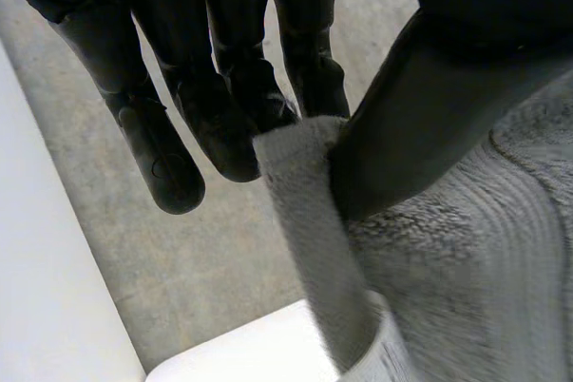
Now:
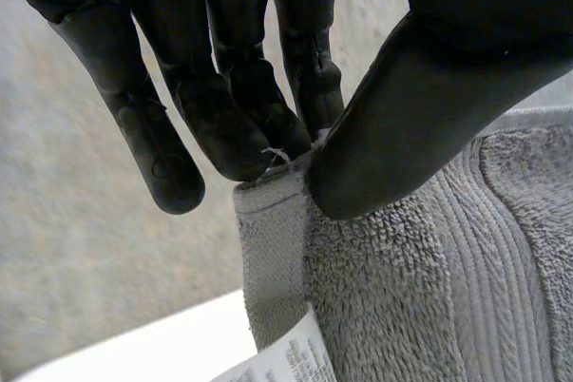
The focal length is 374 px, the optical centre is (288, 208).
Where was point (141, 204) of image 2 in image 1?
[232, 225]
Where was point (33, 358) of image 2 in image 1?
[163, 352]
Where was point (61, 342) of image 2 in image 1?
[182, 340]
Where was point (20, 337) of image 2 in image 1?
[153, 336]
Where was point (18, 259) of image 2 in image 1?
[146, 276]
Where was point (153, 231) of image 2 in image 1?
[244, 246]
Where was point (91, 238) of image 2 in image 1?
[196, 256]
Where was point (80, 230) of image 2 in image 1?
[187, 250]
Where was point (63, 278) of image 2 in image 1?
[178, 289]
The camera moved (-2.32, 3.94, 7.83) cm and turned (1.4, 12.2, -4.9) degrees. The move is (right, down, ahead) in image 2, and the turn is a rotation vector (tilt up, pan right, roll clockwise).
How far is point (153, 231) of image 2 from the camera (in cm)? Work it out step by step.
In image 1: (244, 246)
Lens distortion: small
With the camera's turn undone = (244, 246) rotated by (-1.4, -12.2, 4.9) degrees = (156, 250)
Disparity in y = 250 - 231 = 19 px
Pixels from centre = 250 - 208 = 42 px
Depth = (focal length * move down - pixels from centre * move ahead) / disparity = (374 * 3.94 - 42 * 7.83) / 19 = (1473.56 - 328.86) / 19 = 1144.7 / 19 = 60.2 cm
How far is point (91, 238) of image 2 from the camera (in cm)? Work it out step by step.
In image 1: (196, 256)
Lens distortion: small
With the camera's turn undone = (196, 256) rotated by (-1.4, -12.2, 4.9) degrees = (100, 257)
Disparity in y = 257 - 238 = 19 px
Pixels from centre = 257 - 208 = 49 px
Depth = (focal length * move down - pixels from centre * move ahead) / disparity = (374 * 3.94 - 49 * 7.83) / 19 = (1473.56 - 383.67) / 19 = 1089.89 / 19 = 57.4 cm
